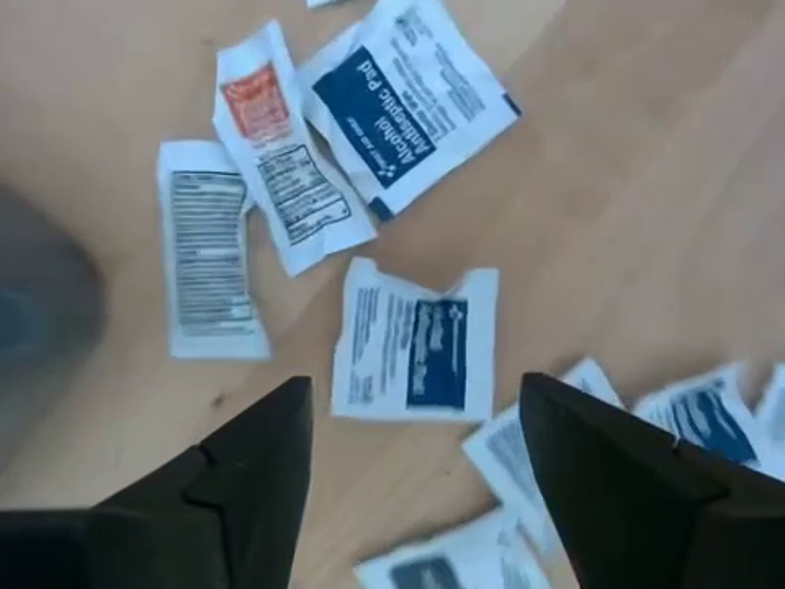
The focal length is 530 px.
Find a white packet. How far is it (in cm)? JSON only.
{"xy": [303, 195], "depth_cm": 14.9}
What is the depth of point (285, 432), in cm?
8.2
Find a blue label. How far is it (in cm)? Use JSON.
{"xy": [386, 136], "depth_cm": 14.8}
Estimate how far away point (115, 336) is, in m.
0.15
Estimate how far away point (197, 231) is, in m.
0.15
